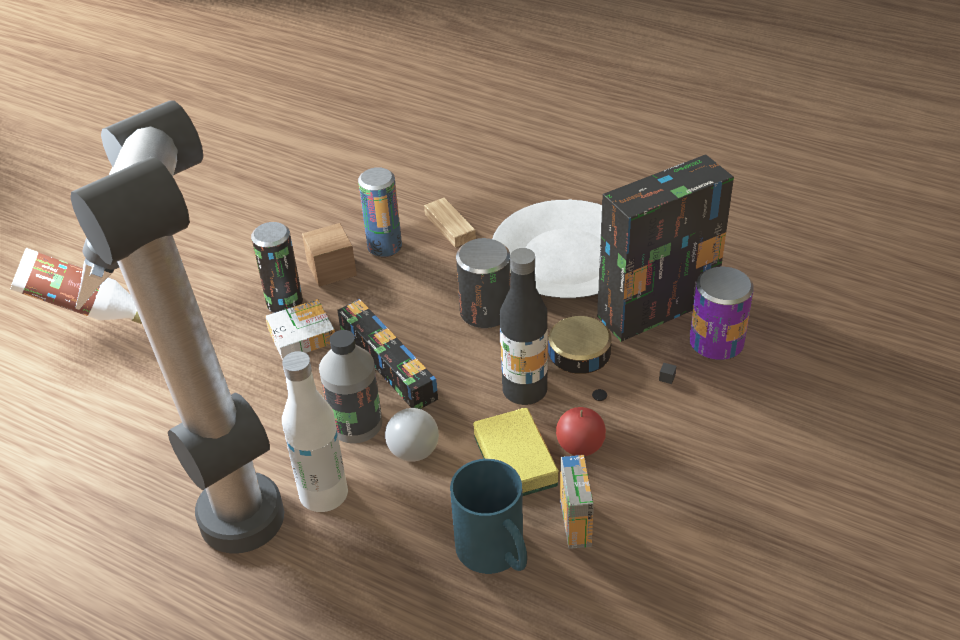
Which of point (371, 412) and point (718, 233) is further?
point (718, 233)

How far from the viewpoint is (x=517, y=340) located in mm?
1438

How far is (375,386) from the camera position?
1.446 metres

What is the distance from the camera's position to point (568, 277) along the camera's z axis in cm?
169.1

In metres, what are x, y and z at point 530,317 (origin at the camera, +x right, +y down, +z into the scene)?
(0.062, -0.003, 1.418)

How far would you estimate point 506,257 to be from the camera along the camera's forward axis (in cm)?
156.7

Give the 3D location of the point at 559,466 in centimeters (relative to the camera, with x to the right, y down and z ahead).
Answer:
(9.9, 18.3, 144.0)

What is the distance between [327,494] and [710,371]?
537 mm

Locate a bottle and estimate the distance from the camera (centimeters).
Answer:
[66,288], 147.4 centimeters

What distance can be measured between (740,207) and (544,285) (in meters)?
0.361

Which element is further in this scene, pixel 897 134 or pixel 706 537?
pixel 897 134

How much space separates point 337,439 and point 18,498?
42.3 cm

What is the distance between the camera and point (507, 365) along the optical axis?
148.0 cm

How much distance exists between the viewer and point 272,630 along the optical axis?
4.220 feet

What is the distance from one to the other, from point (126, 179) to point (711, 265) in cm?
82.2

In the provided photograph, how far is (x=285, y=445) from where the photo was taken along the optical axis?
4.864ft

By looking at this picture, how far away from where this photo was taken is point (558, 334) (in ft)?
5.122

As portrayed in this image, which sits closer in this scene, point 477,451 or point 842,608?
point 842,608
